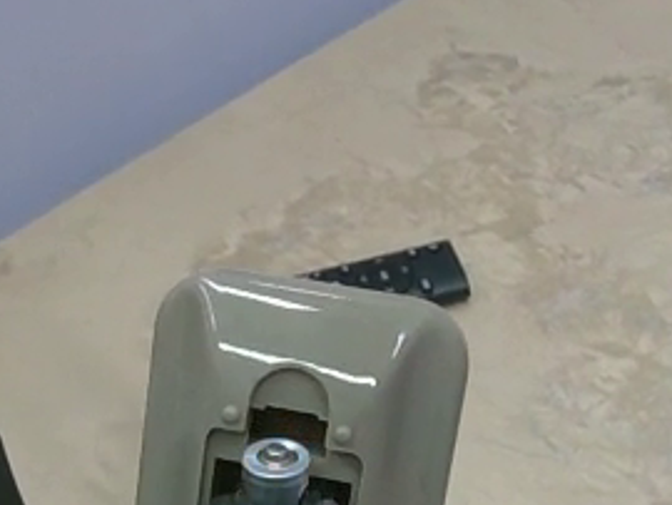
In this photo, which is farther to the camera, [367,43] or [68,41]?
[367,43]

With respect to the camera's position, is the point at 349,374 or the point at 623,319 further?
the point at 623,319

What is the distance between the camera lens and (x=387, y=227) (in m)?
0.552

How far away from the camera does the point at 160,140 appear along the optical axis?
2.162ft

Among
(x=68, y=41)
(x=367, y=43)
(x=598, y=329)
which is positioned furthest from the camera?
(x=367, y=43)

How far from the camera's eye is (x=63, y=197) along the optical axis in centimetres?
62.5

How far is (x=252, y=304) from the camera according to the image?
0.146 meters

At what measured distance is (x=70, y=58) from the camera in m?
0.598

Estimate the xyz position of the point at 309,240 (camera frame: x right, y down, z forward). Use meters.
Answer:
(-0.015, -0.006, 0.551)

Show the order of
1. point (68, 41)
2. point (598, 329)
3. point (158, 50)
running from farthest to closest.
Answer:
point (158, 50)
point (68, 41)
point (598, 329)

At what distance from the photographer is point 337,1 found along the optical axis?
0.722 metres

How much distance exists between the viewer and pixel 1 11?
1.830 ft

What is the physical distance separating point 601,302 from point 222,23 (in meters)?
0.316

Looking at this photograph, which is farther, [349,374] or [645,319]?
[645,319]

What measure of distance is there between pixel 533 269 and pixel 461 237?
45 millimetres

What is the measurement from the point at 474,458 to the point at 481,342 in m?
0.069

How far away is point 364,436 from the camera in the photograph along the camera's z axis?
13.9 cm

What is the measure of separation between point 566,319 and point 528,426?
6.9 centimetres

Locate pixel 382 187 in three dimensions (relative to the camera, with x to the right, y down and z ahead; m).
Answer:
(0.026, -0.035, 0.576)

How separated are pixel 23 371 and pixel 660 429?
0.315 m

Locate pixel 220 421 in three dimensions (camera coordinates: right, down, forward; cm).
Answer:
(-1.7, 2.5, 14.2)

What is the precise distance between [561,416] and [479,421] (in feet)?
0.123

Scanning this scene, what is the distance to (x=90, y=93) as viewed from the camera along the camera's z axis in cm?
61.5
